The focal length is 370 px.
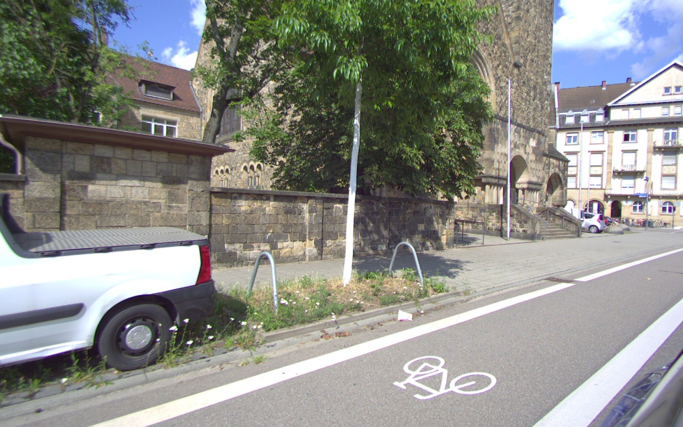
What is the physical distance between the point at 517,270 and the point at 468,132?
5.14m

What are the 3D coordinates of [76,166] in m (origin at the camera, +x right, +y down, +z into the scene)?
(-4.60, -0.78, 6.37)

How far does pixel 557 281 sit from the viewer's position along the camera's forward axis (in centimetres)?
824

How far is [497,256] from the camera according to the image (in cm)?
1188

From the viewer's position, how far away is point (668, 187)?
5610cm

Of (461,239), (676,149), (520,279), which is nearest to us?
(520,279)

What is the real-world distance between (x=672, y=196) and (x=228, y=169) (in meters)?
64.9

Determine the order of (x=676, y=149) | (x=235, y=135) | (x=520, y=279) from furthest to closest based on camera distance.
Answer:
(x=676, y=149) > (x=235, y=135) > (x=520, y=279)

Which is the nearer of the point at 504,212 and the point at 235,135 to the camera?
the point at 235,135

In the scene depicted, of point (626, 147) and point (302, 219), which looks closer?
point (302, 219)

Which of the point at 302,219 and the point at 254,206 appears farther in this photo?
the point at 302,219

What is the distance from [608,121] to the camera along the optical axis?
59242 mm

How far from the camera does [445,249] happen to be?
42.9ft

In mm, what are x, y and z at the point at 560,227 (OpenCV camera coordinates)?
(13779, 869, 23280)

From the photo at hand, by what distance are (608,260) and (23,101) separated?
16.1 metres

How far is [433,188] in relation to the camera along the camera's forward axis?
498 inches

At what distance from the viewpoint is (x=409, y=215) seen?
12160mm

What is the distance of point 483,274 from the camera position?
8.62m

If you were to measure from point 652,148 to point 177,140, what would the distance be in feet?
236

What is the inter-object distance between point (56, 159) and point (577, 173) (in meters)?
70.6

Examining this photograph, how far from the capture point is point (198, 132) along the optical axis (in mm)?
33069

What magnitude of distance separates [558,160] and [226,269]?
37843 mm

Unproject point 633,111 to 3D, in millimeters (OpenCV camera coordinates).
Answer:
(45722, -15337, 58112)
